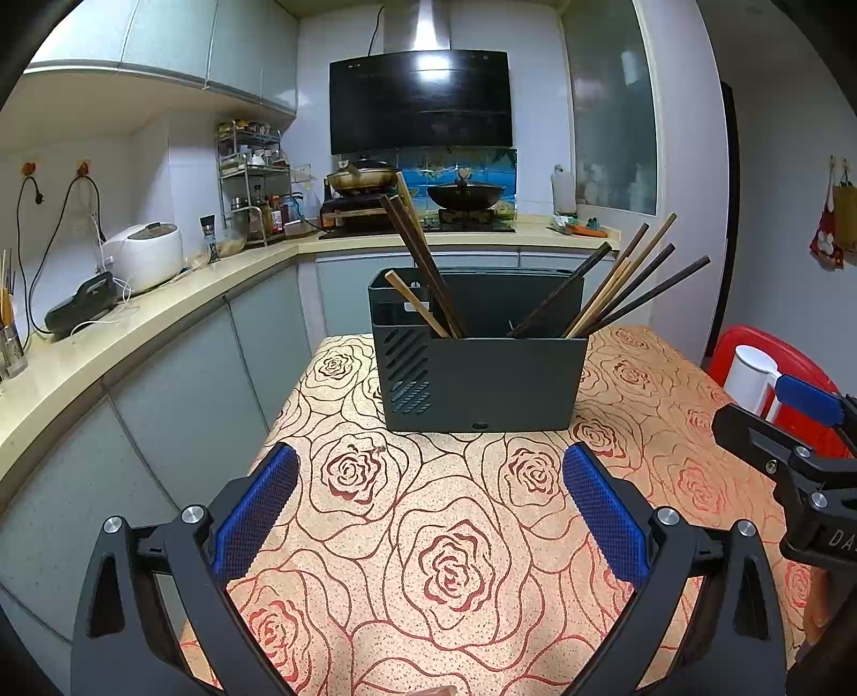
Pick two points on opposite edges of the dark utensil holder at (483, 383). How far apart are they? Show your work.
Actual size ≈ 20.5 cm
Opposite edges: (375, 351), (586, 349)
Size in the image = √((586 − 375)² + (351 − 349)²) = 211 px
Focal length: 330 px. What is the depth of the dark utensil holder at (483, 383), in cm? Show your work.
Distance = focal length × actual size / size in the image = 330 × 20.5 / 211 = 32.1 cm
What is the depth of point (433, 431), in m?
0.36
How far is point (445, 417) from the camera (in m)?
0.34
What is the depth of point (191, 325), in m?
0.60
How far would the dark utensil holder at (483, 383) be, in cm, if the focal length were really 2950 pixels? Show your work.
Distance = focal length × actual size / size in the image = 2950 × 20.5 / 211 = 286.6 cm
